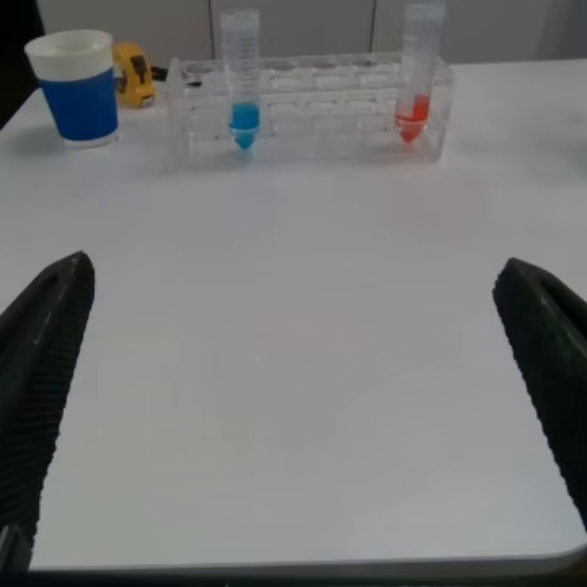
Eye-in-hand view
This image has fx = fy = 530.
- the blue paper cup located at (70, 54) distance from viewpoint: 45 cm.
- length (the blue paper cup located at (70, 54)): 11 cm.
- object width the blue paper cup located at (70, 54): 6 cm.
